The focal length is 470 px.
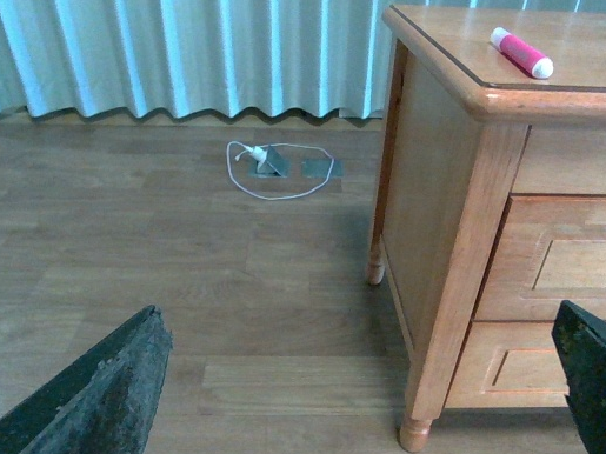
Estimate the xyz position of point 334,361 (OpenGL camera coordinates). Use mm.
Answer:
(53, -223, -774)

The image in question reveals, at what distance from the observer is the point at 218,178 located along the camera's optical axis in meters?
1.30

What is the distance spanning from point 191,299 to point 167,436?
0.29m

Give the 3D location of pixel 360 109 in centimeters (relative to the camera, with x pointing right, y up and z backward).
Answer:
(19.8, 40.2, -161.3)

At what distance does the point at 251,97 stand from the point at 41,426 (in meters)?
1.59

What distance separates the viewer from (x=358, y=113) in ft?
5.34

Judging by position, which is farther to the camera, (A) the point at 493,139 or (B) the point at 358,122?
(B) the point at 358,122

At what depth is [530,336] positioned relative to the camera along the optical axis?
0.49m

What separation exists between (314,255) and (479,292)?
22.82 inches

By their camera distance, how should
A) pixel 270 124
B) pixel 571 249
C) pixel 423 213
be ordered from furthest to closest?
pixel 270 124, pixel 423 213, pixel 571 249

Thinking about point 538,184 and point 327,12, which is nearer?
point 538,184

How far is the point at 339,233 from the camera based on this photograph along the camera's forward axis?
1.09m

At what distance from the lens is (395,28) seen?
59.6 cm

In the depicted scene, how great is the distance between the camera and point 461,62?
38.5cm

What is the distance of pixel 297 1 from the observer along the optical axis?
1429 mm

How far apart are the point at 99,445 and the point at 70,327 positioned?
858 mm

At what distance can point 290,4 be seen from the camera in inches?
56.09

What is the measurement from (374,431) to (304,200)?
2.153 feet

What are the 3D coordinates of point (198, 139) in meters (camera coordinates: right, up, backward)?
(-0.335, 0.280, -1.507)

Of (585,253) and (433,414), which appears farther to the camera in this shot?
(433,414)

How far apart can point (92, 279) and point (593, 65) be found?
89.4cm

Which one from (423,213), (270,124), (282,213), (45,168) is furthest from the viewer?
(270,124)

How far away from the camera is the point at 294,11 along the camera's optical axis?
144.1 cm
